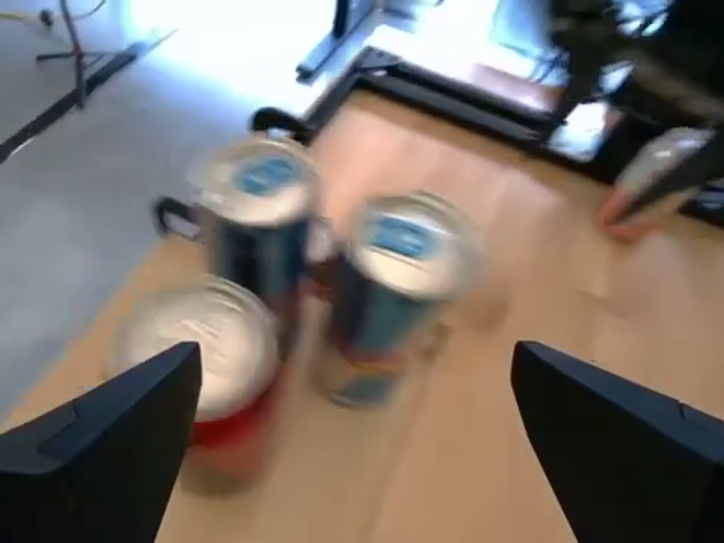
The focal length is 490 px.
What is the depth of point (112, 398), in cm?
7.6
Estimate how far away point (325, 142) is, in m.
0.631
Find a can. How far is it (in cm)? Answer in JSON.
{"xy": [260, 175], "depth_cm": 19.8}
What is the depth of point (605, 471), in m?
0.076
